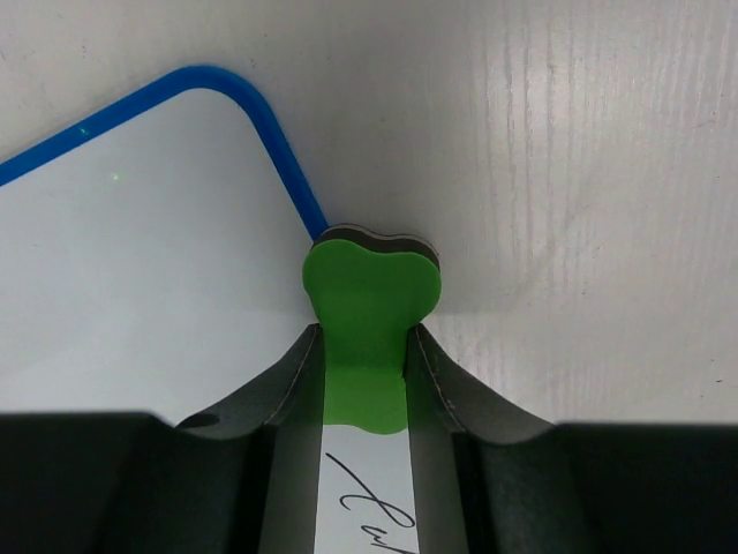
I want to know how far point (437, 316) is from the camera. It's roughly 15.9 cm from the lens.
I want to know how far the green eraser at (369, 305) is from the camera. It's roughly 14.1 cm from the lens.
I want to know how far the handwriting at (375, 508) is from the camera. It's roughly 20.9 cm from the lens.
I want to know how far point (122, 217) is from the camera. It's roughly 15.1 cm from the lens.
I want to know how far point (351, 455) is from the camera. It's roughly 19.4 cm from the lens.
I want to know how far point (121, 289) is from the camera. It's roughly 16.4 cm from the lens.
